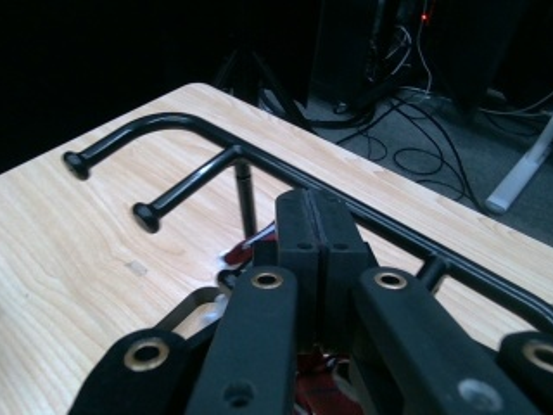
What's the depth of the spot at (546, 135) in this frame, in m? Somewhere near 1.335 meters.
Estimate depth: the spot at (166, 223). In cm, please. It's about 38.1 centimeters away.
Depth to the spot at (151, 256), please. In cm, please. I'd estimate 35.3 centimeters.
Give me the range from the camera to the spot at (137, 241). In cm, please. I'd estimate 36.6 centimeters.
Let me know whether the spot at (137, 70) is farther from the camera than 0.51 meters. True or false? true
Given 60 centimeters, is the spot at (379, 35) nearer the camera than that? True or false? false
